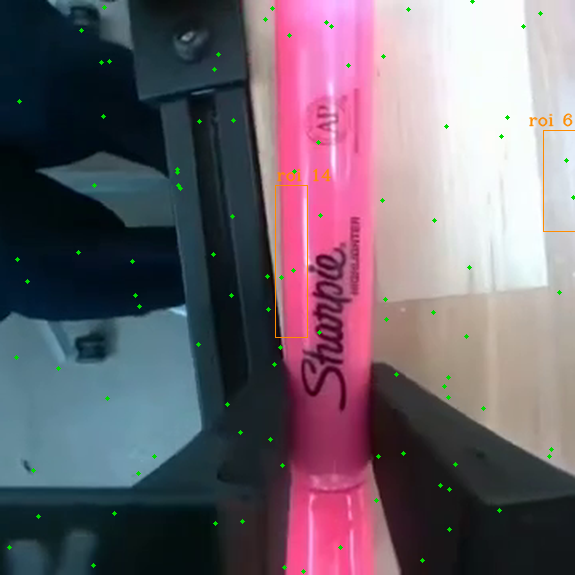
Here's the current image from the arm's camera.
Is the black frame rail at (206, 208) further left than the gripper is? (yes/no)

Yes.

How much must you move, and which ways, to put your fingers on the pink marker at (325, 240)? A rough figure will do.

You'd move 0 cm left, 3 cm up and 2 cm back.

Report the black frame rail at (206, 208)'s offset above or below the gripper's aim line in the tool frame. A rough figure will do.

Approximately 3 cm up.

